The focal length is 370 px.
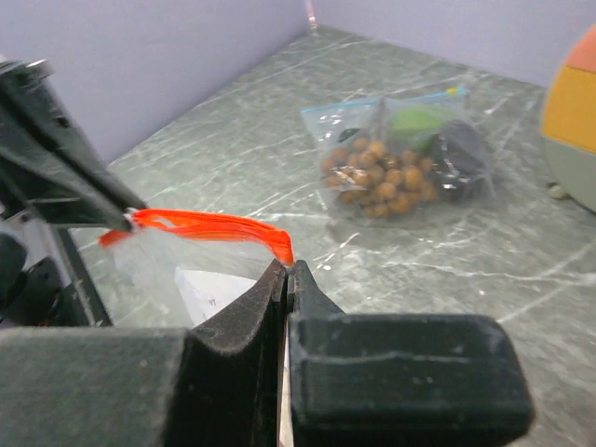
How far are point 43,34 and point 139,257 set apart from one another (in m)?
0.576

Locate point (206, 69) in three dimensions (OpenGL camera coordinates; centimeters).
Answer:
(-21.6, 33.1, -79.6)

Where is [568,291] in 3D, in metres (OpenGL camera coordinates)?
(0.272, -0.073, -0.373)

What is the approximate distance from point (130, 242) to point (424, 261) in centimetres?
32.2

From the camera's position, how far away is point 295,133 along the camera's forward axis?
643 millimetres

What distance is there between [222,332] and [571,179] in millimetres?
446

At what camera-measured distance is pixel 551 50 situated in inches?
20.64

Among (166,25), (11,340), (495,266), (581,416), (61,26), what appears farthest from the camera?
(166,25)

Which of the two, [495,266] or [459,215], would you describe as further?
[459,215]

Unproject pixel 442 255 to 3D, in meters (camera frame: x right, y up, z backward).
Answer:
(0.163, -0.041, -0.433)

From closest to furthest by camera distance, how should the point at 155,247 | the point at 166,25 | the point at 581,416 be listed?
the point at 155,247
the point at 581,416
the point at 166,25

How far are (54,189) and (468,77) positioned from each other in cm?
63.1

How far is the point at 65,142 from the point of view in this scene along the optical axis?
23.6 cm

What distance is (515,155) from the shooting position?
498mm

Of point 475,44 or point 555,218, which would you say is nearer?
point 555,218

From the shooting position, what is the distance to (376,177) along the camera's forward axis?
443 mm

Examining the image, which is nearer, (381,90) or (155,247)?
(155,247)

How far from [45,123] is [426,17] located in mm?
645

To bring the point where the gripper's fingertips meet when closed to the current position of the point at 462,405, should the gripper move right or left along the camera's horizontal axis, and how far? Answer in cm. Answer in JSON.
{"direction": "right", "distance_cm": 1.6}

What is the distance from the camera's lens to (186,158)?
0.676 metres

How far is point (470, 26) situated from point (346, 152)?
335 millimetres

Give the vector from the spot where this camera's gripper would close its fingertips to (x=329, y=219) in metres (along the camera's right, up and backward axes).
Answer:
(0.037, 0.019, -0.359)

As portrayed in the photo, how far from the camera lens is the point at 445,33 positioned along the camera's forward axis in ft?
2.109

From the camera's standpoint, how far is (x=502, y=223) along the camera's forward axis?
0.439m

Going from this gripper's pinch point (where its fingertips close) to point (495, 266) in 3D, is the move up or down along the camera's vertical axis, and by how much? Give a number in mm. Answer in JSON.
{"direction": "down", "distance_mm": 35}

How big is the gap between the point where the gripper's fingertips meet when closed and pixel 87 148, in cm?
18.2

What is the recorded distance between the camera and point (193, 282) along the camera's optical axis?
0.738 feet
